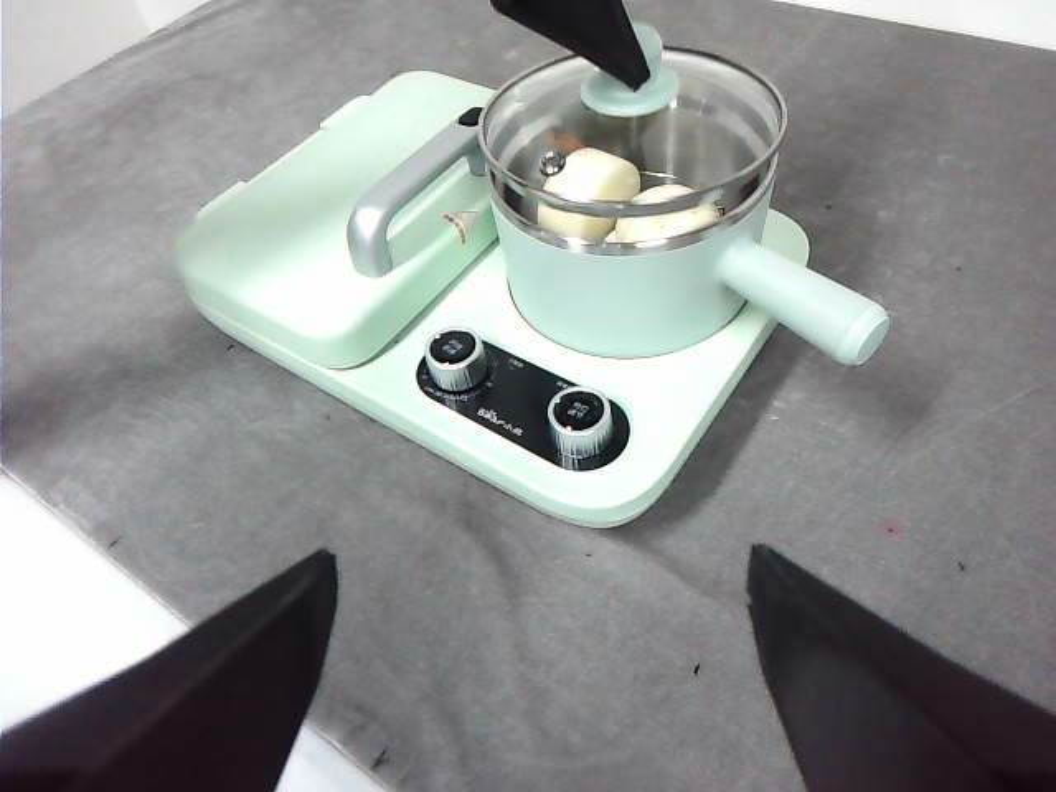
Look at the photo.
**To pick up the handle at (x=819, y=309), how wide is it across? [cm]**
Best guess: 2.8 cm.

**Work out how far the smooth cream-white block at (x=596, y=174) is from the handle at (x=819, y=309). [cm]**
Best guess: 13.0 cm.

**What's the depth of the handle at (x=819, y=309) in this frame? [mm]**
It's 350 mm away.

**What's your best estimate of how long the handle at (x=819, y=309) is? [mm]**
close to 85 mm

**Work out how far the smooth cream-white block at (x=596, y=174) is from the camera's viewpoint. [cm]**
About 38.2 cm.

